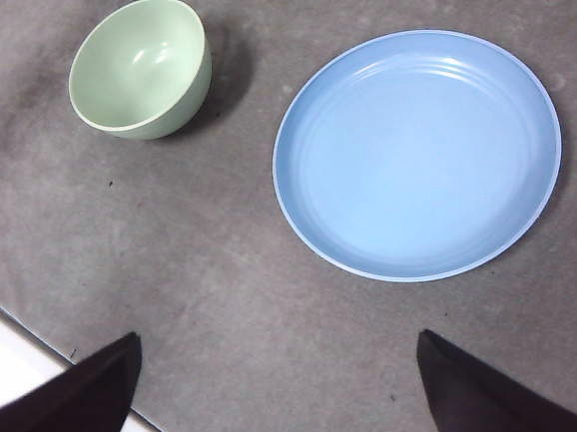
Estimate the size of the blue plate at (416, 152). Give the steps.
Actual size ≈ 20.0 cm
Edge pixels: (274, 156), (559, 156)
Apparent size = 559 − 274 = 285 px
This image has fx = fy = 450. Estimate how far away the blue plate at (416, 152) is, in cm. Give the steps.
Distance = focal length × actual size / apparent size = 450 × 20.0 / 285 = 31.6 cm
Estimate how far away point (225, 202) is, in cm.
39.0
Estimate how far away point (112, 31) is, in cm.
43.7
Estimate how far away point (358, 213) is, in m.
0.35
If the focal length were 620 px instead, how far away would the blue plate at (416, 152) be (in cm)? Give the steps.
Distance = focal length × actual size / apparent size = 620 × 20.0 / 285 = 43.5 cm
